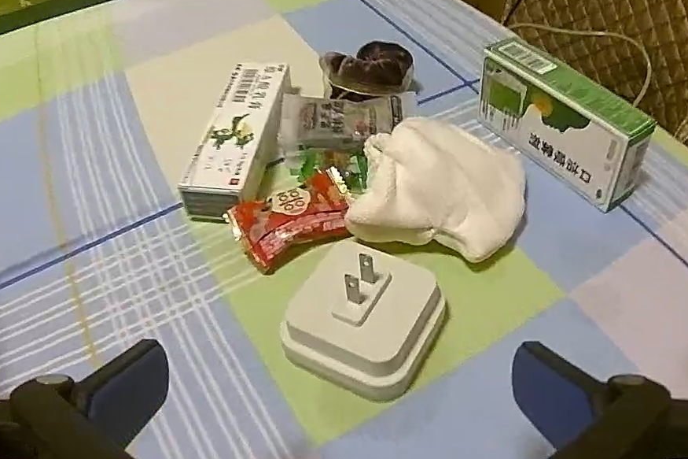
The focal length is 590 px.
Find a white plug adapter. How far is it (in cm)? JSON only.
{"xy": [359, 324], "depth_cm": 24.9}
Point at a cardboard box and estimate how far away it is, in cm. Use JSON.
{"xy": [578, 129], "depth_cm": 31.6}
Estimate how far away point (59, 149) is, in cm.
39.0
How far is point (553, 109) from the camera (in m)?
0.33
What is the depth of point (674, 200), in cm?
32.9
